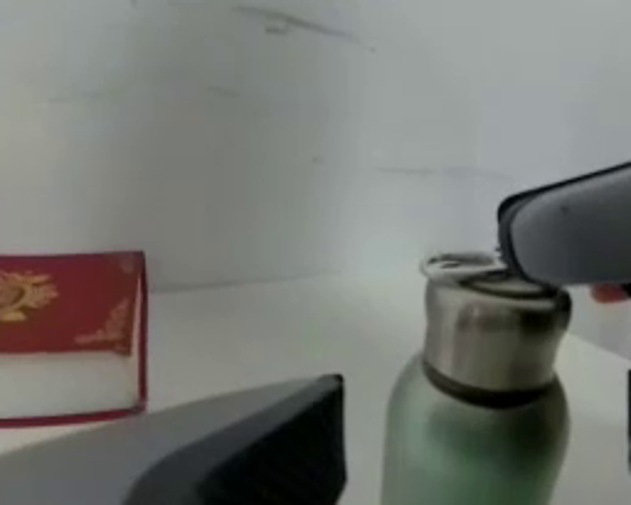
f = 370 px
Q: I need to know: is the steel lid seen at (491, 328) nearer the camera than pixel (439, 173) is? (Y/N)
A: Y.
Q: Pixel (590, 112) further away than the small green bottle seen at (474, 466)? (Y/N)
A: Y.
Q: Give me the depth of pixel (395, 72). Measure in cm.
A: 43.0 centimeters.
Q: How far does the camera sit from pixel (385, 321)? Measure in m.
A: 0.397 meters.
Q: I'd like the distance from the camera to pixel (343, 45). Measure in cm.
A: 39.8 centimeters.
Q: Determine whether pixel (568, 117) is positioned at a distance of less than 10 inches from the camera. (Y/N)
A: N.
